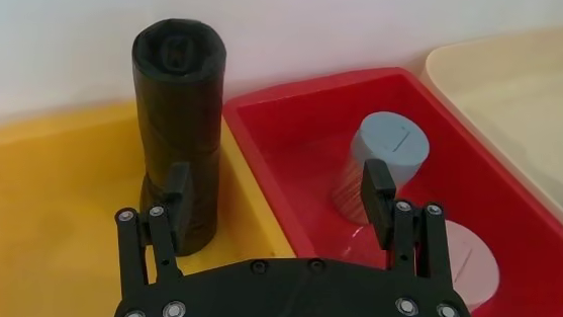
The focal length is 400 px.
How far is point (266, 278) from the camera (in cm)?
11.4
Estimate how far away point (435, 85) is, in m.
0.356
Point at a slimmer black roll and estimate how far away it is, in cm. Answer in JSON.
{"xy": [181, 126], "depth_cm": 19.0}
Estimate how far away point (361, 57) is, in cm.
35.7
